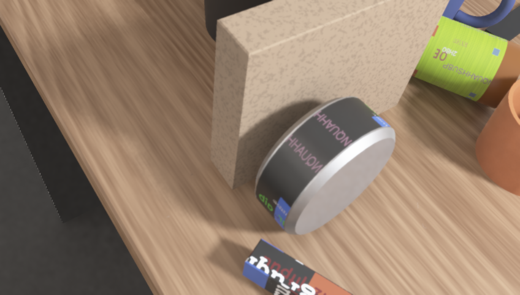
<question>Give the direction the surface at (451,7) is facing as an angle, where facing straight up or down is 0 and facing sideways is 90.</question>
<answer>about 87°</answer>
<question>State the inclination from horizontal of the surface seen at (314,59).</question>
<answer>about 90°</answer>
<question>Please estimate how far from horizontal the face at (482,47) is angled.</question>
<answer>about 20°</answer>
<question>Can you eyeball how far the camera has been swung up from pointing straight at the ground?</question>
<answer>about 37°</answer>
